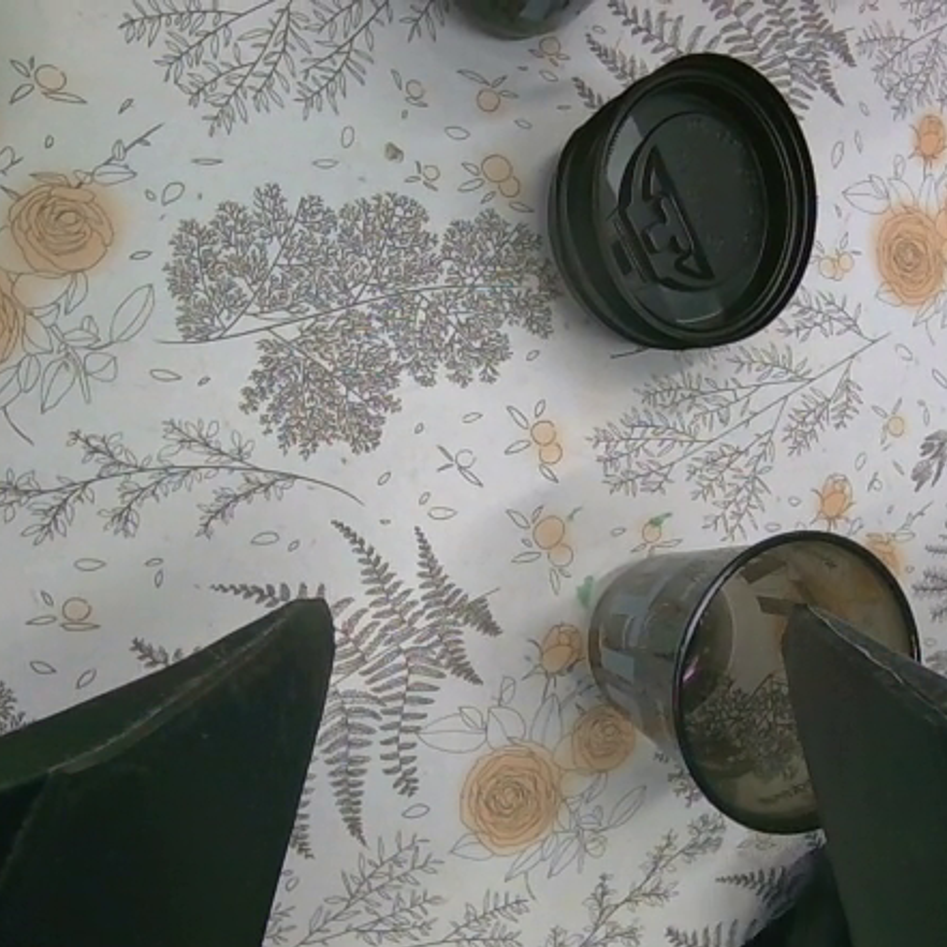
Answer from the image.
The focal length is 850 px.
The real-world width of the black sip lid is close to 10cm.
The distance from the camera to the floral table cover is 27cm.
